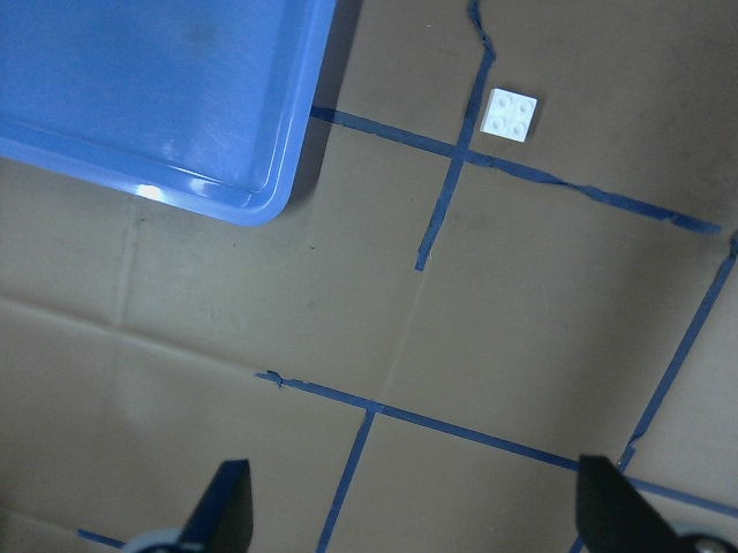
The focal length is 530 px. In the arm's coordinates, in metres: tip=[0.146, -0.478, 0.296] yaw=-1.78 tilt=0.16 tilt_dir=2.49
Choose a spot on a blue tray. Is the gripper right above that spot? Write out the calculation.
Blue tray: at (173, 103)
Where the gripper would land: (411, 260)
Error right in the image ≈ -0.190 m
Error up in the image ≈ 0.131 m
Image right, in the arm's axes = (cos(yaw), sin(yaw)) = (cos(-1.78), sin(-1.78)) = (-0.208, -0.978)
Image up, in the arm's axes = (-sin(yaw), cos(yaw)) = (0.978, -0.208)
Move = error right × image right + error up × image up = -0.190 × (-0.208, -0.978) + 0.131 × (0.978, -0.208) = (0.168, 0.159) m
Target = tip + move = (0.146, -0.478) + (0.168, 0.159) = (0.314, -0.319) m
Length of the move = √(0.168² + 0.159²) = 0.231 m
Lined up (within 0.02 m)? 0.231 ≥ 0.02, so no
